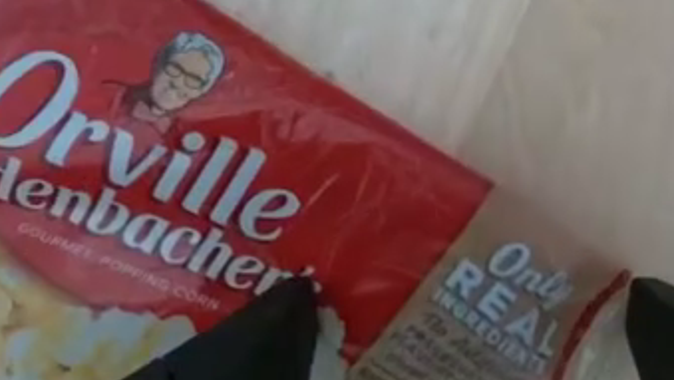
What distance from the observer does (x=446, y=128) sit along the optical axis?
109mm

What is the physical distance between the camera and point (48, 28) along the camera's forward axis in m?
0.11

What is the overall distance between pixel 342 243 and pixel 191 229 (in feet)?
0.08

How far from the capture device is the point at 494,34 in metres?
0.11

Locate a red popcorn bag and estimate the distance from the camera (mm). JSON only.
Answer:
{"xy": [126, 221], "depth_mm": 108}

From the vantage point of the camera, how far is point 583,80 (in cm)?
10.4

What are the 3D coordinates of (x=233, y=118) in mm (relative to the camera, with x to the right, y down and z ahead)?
(-16, -11, 105)

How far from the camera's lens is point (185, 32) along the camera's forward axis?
0.353ft

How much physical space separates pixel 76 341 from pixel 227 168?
0.124ft

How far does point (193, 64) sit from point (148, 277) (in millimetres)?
35

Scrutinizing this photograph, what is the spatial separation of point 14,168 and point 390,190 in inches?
2.37

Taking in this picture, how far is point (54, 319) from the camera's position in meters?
0.11

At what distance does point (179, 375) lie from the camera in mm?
73

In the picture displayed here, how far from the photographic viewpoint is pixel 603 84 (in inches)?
4.08

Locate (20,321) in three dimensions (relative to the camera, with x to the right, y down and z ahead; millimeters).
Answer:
(-51, 21, 111)
